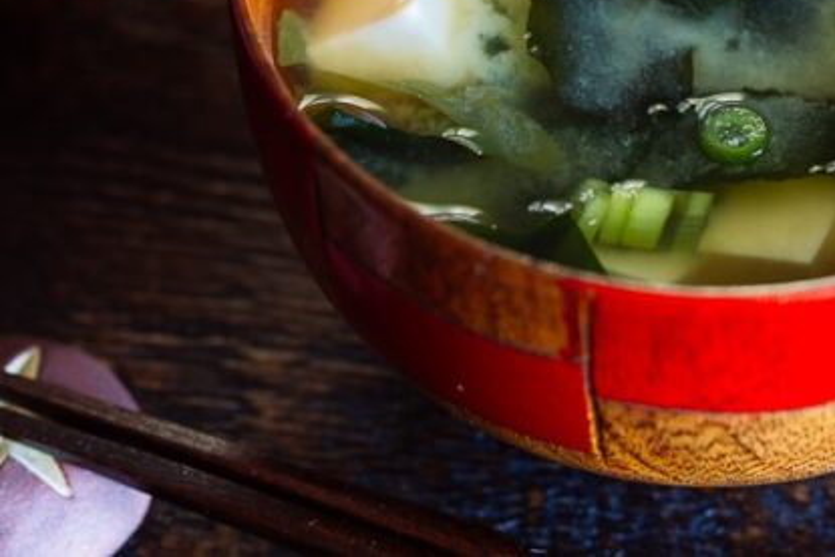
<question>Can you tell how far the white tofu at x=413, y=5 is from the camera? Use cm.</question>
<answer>It's roughly 33.7 cm from the lens.</answer>
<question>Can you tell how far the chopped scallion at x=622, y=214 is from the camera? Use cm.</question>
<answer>It's roughly 31.5 cm from the lens.</answer>
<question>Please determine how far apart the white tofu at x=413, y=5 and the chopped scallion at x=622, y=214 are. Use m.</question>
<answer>It comes to 0.040 m.</answer>
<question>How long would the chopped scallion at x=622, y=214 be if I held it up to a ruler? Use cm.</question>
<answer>Around 1.0 cm, longest side.</answer>
